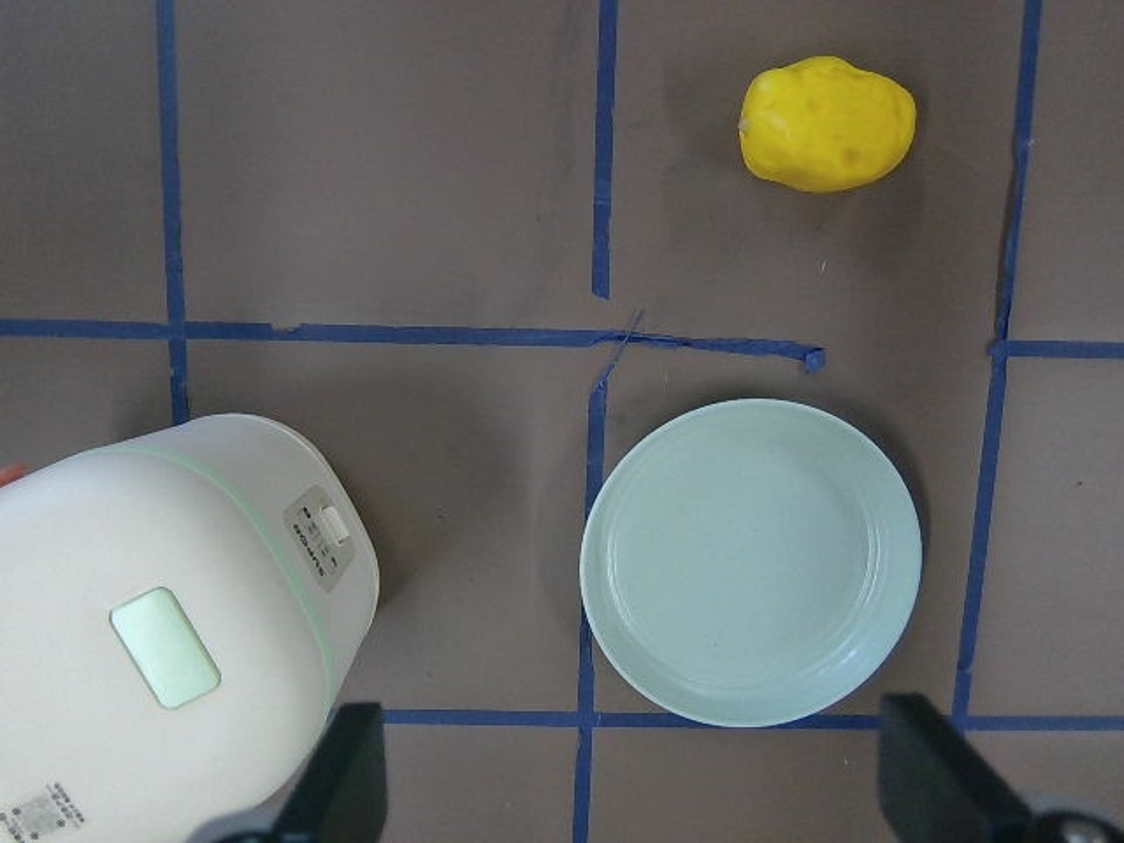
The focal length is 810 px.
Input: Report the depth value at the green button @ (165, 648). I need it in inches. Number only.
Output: 12
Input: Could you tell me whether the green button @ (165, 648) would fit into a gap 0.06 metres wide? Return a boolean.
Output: True
